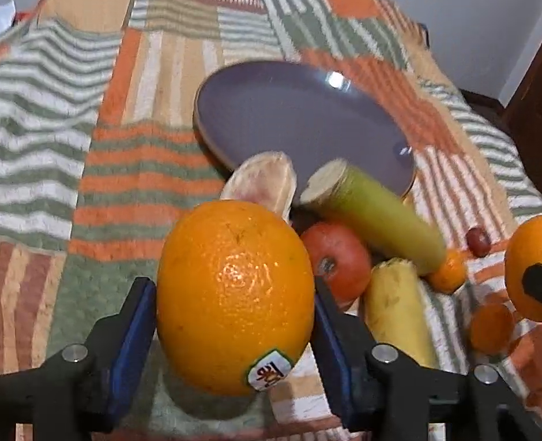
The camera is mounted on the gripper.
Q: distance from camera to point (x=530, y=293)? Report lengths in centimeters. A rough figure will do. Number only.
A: 16
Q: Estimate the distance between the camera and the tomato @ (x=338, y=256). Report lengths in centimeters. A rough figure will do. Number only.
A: 19
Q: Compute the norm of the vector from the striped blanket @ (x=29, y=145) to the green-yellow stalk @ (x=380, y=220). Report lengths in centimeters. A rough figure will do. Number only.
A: 24
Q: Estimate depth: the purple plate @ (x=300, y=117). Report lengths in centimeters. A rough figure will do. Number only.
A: 31
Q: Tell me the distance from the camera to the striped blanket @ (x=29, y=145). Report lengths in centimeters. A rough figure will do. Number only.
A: 21
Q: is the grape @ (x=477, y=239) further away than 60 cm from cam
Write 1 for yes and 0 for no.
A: 0
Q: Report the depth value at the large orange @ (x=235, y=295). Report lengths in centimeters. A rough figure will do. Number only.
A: 9
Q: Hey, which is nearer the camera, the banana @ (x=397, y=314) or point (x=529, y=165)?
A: banana @ (x=397, y=314)
